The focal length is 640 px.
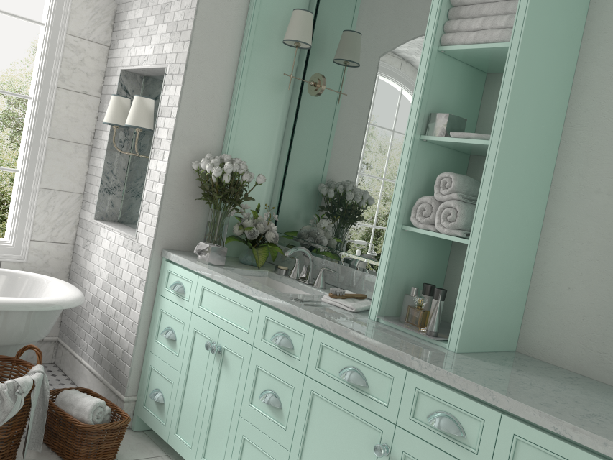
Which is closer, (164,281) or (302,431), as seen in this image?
(302,431)

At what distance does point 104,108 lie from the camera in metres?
4.62

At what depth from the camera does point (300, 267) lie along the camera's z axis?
13.1ft

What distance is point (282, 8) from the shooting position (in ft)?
13.4

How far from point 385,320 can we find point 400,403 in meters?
0.53

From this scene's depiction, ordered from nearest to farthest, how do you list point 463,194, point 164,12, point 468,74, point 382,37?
point 463,194 < point 468,74 < point 382,37 < point 164,12

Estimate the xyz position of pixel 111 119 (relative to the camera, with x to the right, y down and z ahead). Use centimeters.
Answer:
(-132, -75, 426)

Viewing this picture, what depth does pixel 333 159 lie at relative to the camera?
3881 millimetres

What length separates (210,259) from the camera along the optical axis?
362 cm

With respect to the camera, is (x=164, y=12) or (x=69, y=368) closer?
(x=164, y=12)

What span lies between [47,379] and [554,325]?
2.50 metres

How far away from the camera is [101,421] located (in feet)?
11.2

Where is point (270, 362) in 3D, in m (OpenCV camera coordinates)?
(-0.17, 0.62, 3.00)

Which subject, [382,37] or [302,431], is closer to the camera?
[302,431]

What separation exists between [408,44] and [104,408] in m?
2.59

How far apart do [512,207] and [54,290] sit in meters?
2.95

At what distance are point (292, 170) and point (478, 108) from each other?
142 cm

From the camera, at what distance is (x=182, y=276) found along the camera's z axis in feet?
12.1

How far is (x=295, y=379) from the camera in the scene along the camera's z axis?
2.86 meters

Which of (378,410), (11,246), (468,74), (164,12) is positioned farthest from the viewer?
(11,246)

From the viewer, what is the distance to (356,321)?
2.82 m

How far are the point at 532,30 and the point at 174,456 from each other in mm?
2937

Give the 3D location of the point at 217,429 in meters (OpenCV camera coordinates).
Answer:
(-0.46, 1.02, 3.28)
